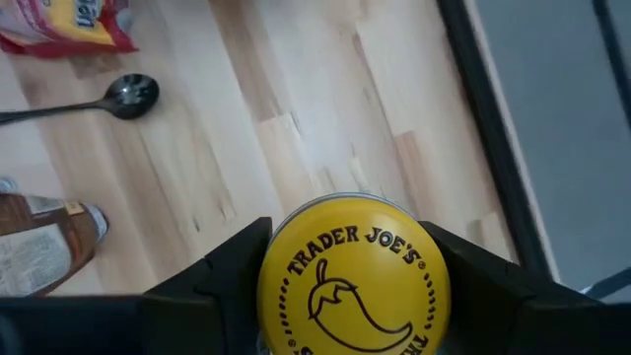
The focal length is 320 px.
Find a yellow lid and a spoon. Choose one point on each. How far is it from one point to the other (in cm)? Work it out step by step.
Yellow lid: at (353, 279), depth ≈ 7.4 cm
Spoon: at (132, 94), depth ≈ 27.1 cm
Offset in the image plane ≈ 19.0 cm
Depth offset = 27.1 - 7.4 = 19.7 cm
Total distance = √(offset in the image plane² + depth offset²) = √(19.0² + 19.7²) = 27.4 cm
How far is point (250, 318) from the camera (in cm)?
8.0
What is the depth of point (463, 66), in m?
0.340
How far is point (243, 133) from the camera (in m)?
0.308
